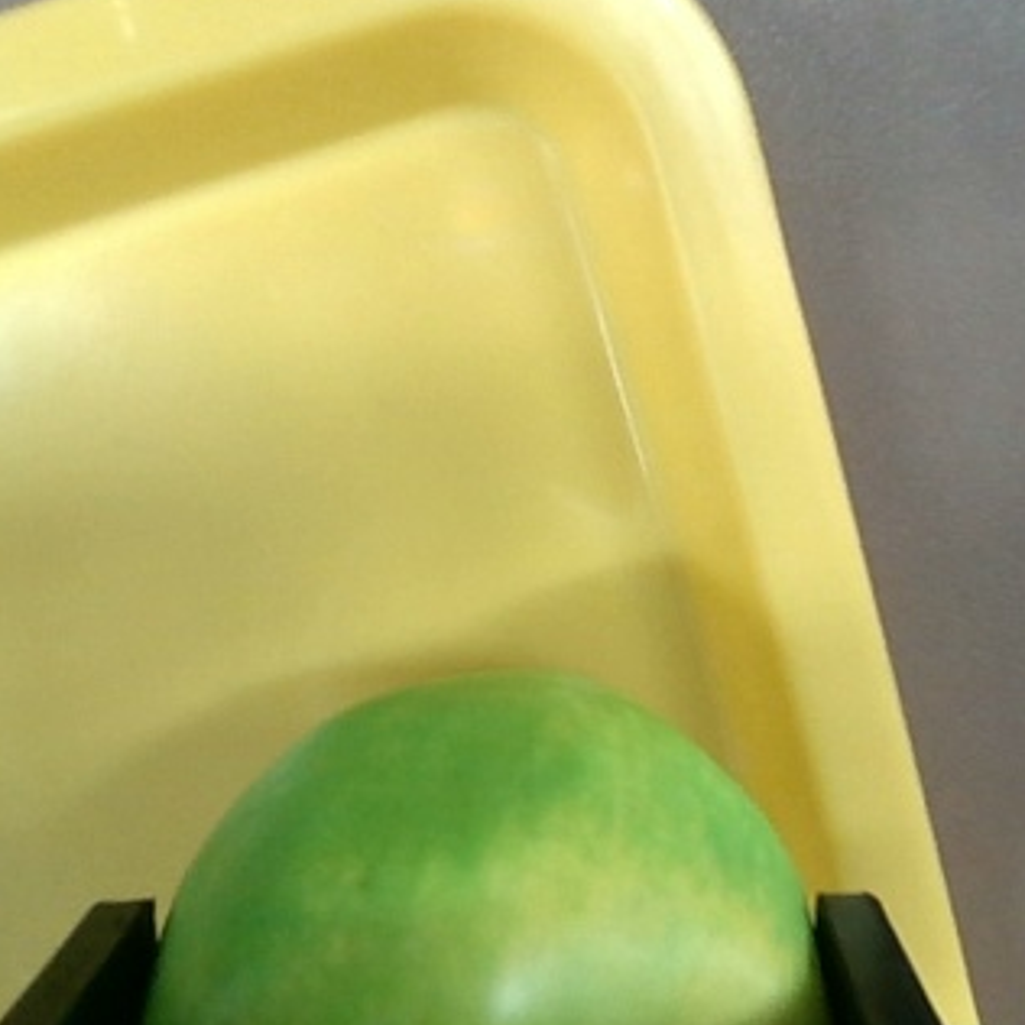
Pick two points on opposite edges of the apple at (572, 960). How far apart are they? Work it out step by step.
Real span ≈ 6.9 cm
Edge pixels: (160, 960), (812, 960)
Span in pixels = 812 - 160 = 652 px
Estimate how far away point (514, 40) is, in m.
0.15
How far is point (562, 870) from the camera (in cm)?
12.4
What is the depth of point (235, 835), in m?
0.14
